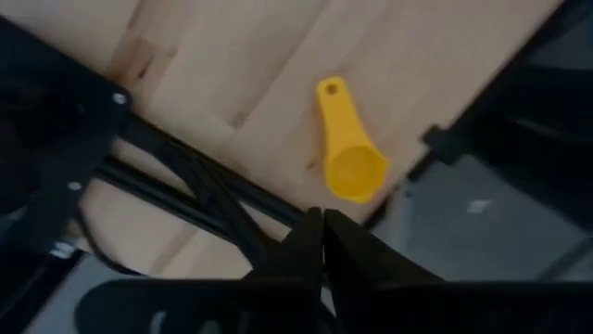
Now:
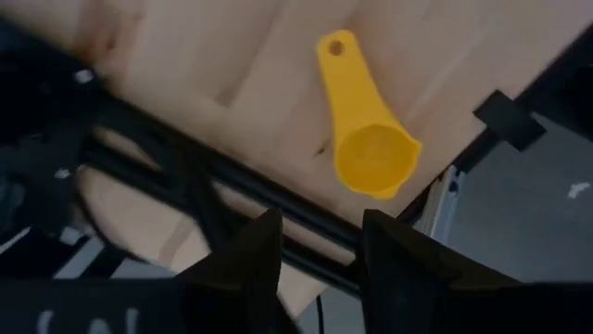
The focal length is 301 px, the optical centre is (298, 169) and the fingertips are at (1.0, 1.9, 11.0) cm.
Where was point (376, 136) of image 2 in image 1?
[357, 155]
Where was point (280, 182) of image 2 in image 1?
[273, 191]
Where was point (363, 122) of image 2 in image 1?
[349, 143]
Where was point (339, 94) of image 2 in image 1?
[333, 122]
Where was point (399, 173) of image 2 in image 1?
[373, 182]
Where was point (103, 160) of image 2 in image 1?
[117, 172]
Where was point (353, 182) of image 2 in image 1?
[339, 190]
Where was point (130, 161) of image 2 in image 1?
[141, 174]
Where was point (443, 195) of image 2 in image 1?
[401, 200]
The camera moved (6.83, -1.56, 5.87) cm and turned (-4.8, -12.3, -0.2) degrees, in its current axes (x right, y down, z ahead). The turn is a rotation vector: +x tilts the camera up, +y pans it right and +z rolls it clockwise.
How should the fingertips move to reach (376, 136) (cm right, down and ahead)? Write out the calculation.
Same point in image 1: (357, 155)
Lens distortion: small
Without the rotation = (357, 155) rotated by (4.8, 12.3, 0.2) degrees = (429, 128)
Disparity in x = 429 - 376 = 53 px
Pixels from centre = 429 - 298 = 131 px
Depth = (focal length * move right - pixels from centre * move ahead) / disparity = (301 * 6.83 - 131 * 5.87) / 53 = (2055.83 - 768.97) / 53 = 1286.86 / 53 = 24.3 cm
Right of the camera = (x - centre x) * depth / focal length = (376 - 298) * 24.3 / 301 = 6.3 cm
Down from the camera = (y - centre y) * depth / focal length = (136 - 169) * 24.3 / 301 = -2.7 cm
From the fingertips = (right, down, depth) - fingertips = (6.3, -2.7, 24.3) - (1.0, 1.9, 11.0) = (5.3, -4.6, 13.3) cm
If I closed now, would that point be between the fingertips? no
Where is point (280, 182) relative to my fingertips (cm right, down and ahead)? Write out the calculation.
Same point in image 1: (273, 191)
Lens distortion: small
Without the rotation = (273, 191) rotated by (4.8, 12.3, 0.2) degrees = (338, 166)
Disparity in x = 338 - 280 = 58 px
Pixels from centre = 338 - 298 = 40 px
Depth = (focal length * move right - pixels from centre * move ahead) / disparity = (301 * 6.83 - 40 * 5.87) / 58 = (2055.83 - 234.8) / 58 = 1821.03 / 58 = 31.4 cm
Right of the camera = (x - centre x) * depth / focal length = (280 - 298) * 31.4 / 301 = -1.9 cm
Down from the camera = (y - centre y) * depth / focal length = (182 - 169) * 31.4 / 301 = 1.4 cm
From the fingertips = (right, down, depth) - fingertips = (-1.9, 1.4, 31.4) - (1.0, 1.9, 11.0) = (-2.9, -0.5, 20.4) cm
If I closed now, would that point be between the fingertips? no
